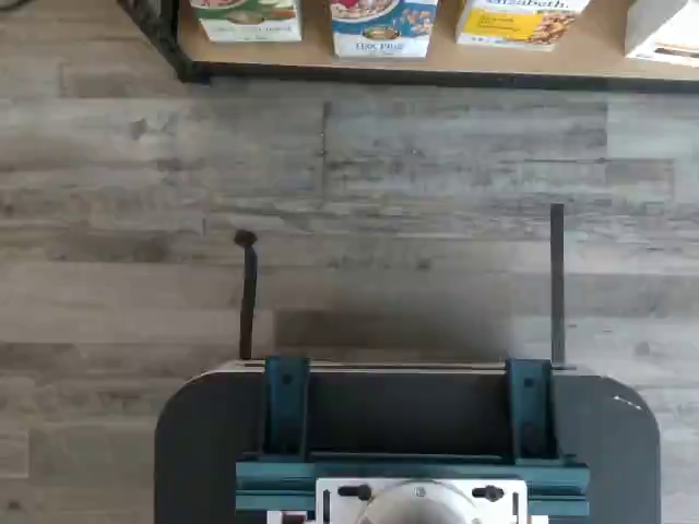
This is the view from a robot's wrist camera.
camera-to-point (x=363, y=30) distance (cm) ... 82
point (x=174, y=430) depth (cm) ... 67
point (x=492, y=107) depth (cm) ... 99
point (x=10, y=239) depth estimate (cm) ... 100
point (x=488, y=262) camera range (cm) ... 98
depth to point (x=194, y=95) (cm) ... 100
depth reading for point (x=666, y=129) (cm) ... 99
